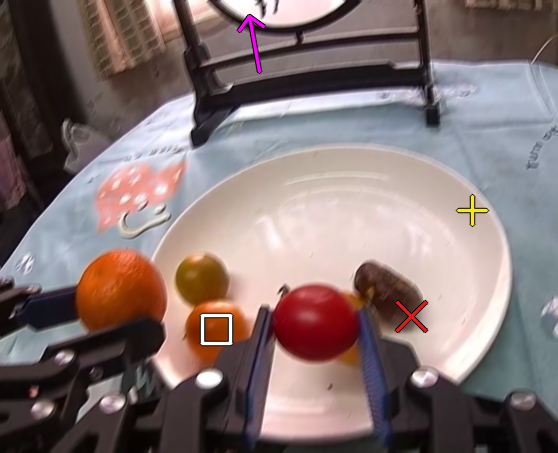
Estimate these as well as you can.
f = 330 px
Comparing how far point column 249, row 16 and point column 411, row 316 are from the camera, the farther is point column 249, row 16.
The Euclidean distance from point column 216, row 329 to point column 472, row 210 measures 0.190 metres.
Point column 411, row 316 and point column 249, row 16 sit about 0.461 metres from each other.
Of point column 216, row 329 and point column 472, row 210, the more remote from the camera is point column 472, row 210.
